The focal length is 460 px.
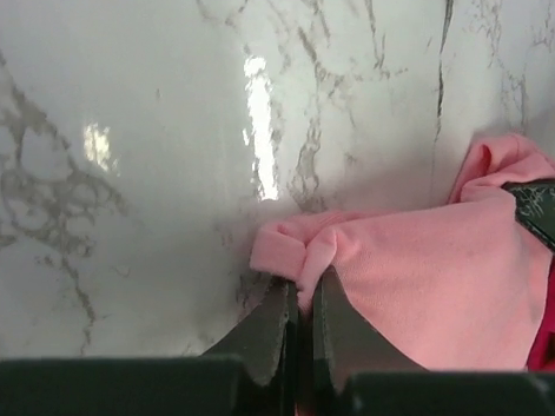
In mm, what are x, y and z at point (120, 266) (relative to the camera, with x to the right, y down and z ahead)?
(-39, 15, 119)

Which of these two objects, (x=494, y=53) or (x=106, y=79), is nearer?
(x=106, y=79)

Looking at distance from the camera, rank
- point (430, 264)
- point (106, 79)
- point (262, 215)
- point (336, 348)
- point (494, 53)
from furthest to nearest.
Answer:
point (494, 53) → point (430, 264) → point (262, 215) → point (106, 79) → point (336, 348)

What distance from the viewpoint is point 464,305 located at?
0.617 feet

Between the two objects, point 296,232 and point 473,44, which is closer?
point 296,232

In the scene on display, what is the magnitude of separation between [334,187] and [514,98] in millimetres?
127

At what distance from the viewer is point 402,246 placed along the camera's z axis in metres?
0.16

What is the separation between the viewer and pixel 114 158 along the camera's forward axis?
111mm

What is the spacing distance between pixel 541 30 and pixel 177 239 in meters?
0.21

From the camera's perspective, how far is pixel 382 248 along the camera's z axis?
0.16m

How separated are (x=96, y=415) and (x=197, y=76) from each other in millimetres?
98

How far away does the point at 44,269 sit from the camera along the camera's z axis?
0.11 meters

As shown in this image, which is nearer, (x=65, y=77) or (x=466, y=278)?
(x=65, y=77)

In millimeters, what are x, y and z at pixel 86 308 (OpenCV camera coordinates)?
(-47, 25, 117)

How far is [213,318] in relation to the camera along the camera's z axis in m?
0.14

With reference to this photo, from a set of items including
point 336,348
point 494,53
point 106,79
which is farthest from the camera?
point 494,53

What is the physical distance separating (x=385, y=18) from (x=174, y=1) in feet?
0.25

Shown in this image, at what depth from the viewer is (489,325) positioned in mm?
207

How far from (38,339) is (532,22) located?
0.784 feet

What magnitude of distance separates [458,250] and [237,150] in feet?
0.34

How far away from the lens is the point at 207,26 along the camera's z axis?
0.12m

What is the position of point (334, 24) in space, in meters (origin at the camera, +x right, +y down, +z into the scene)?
(0.017, -0.055, 0.139)

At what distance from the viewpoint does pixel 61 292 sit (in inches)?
4.41
